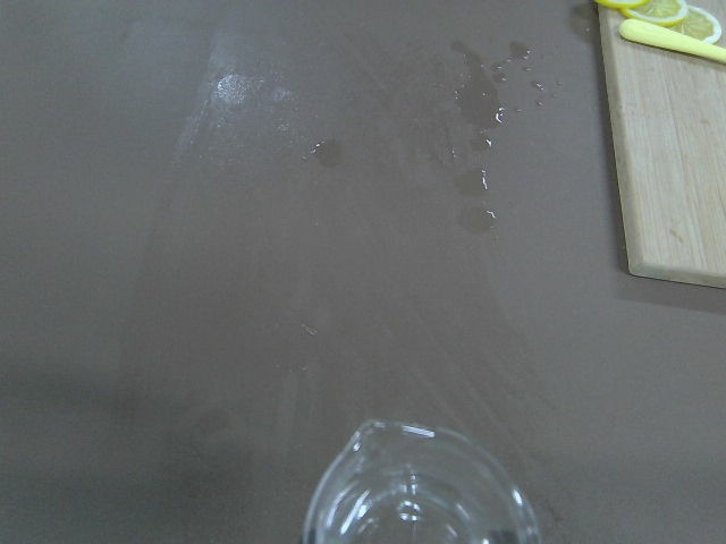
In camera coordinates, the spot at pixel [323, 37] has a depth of 0.465 m.
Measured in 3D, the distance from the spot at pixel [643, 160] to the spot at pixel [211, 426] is 0.347 m.
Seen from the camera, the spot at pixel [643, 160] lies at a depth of 0.383 m.
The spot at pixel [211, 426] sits 0.294 m from the camera.
